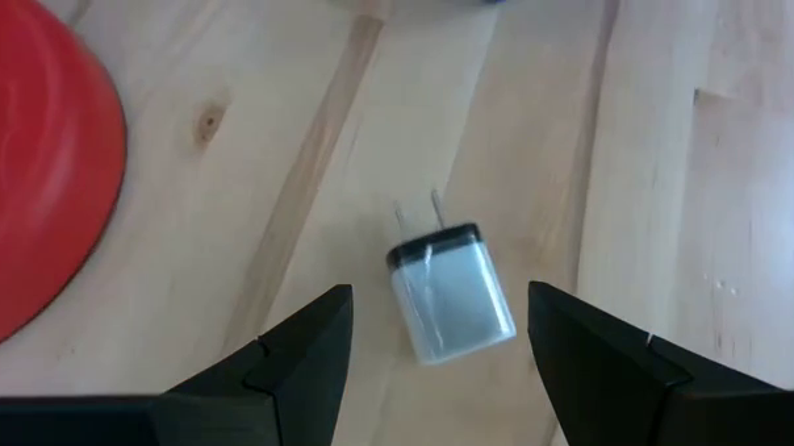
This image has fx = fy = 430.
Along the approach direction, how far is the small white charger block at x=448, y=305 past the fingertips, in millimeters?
Something like 10 millimeters.
